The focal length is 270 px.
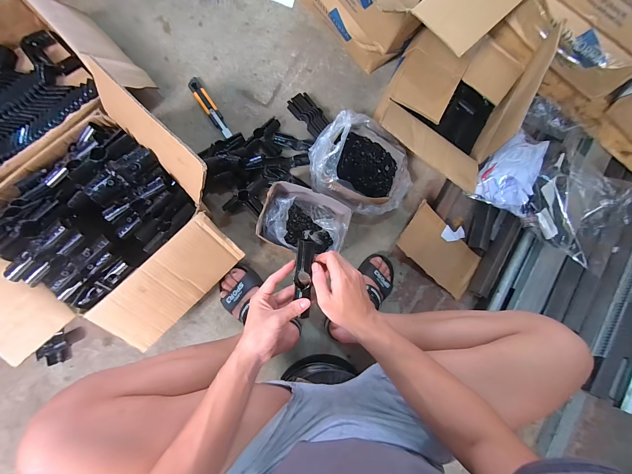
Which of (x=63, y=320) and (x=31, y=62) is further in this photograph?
(x=31, y=62)

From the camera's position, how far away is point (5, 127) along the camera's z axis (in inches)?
23.19

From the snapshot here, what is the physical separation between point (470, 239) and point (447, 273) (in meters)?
0.127

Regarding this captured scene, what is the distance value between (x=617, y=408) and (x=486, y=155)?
0.835m

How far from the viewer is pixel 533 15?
622mm

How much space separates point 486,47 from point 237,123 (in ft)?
2.224

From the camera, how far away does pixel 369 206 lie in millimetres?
689

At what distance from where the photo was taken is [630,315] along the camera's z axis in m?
0.770

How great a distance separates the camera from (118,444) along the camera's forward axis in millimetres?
349

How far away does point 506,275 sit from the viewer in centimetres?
75.6

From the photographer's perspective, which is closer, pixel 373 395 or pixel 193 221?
pixel 373 395

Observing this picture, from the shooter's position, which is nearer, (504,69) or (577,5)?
(577,5)

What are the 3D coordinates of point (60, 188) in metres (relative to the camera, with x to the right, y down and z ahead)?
(-0.497, -0.093, 0.530)

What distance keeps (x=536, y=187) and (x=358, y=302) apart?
584mm

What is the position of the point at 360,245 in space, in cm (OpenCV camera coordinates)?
(12.3, 2.4, 76.0)

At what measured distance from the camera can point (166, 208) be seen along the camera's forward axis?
1.823ft

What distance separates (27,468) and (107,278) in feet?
1.015

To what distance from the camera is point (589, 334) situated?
758 millimetres

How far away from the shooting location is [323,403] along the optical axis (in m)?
0.493

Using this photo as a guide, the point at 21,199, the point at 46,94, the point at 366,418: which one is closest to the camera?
the point at 366,418

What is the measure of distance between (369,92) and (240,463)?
883 millimetres

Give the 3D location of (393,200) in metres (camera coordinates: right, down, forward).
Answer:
(0.203, -0.094, 0.716)

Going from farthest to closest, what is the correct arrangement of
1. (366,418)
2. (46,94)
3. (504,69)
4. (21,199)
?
(504,69) > (46,94) > (21,199) > (366,418)
